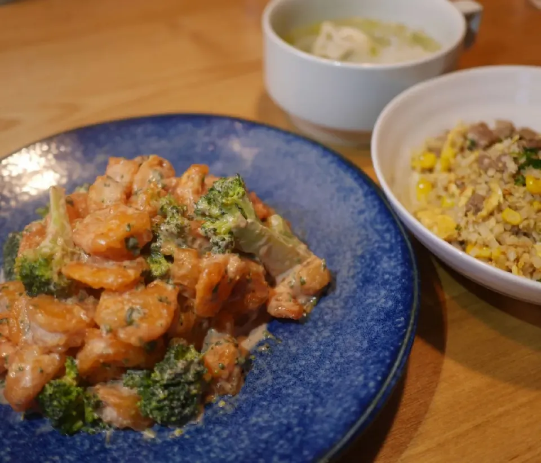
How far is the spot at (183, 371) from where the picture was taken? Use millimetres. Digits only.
331
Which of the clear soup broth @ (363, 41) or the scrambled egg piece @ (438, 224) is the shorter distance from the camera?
scrambled egg piece
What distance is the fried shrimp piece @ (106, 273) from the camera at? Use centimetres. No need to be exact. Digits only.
34
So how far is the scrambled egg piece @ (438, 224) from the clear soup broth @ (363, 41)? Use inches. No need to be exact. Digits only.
6
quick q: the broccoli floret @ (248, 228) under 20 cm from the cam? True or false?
false
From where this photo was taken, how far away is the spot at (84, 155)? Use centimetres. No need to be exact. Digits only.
43
